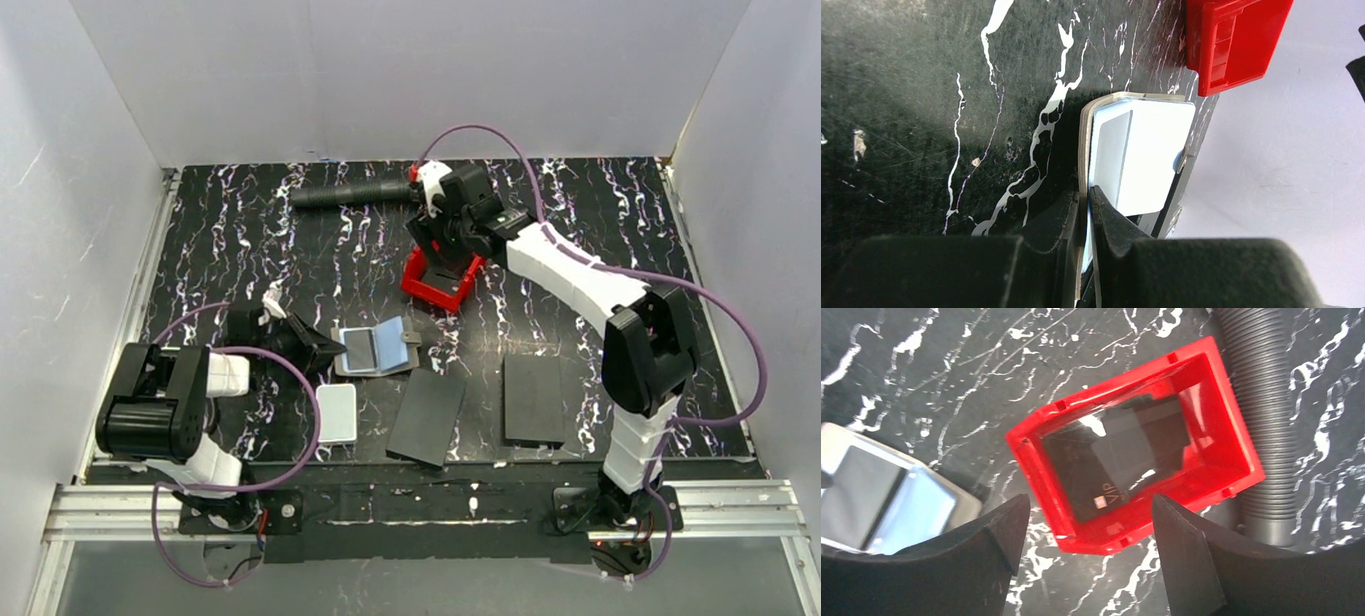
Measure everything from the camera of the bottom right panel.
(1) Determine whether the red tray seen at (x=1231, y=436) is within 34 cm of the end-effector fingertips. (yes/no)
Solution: yes
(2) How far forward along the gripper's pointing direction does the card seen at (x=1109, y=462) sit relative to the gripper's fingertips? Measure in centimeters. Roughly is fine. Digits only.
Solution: 9
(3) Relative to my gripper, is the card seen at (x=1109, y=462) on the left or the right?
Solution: right
